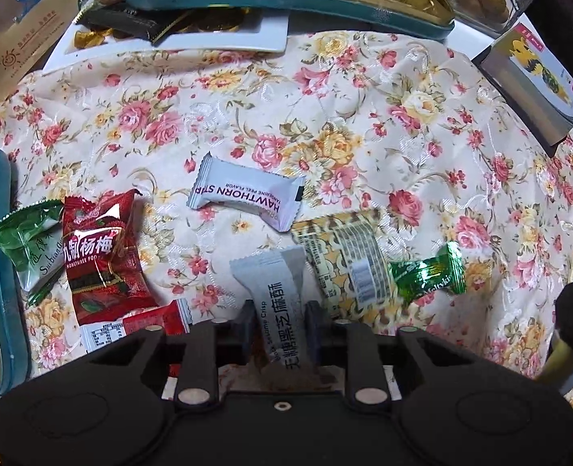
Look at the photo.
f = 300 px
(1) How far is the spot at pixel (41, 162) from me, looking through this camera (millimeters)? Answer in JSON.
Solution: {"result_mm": 182}
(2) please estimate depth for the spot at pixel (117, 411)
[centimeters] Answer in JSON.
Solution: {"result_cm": 4.8}
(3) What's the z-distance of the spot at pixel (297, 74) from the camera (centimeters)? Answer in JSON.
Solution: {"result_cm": 20.2}
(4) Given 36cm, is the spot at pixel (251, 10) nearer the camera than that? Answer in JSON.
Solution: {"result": true}
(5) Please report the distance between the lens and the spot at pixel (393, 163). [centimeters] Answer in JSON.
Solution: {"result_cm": 19.2}
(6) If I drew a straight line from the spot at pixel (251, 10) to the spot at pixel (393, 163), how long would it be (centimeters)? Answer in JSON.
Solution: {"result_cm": 18.0}
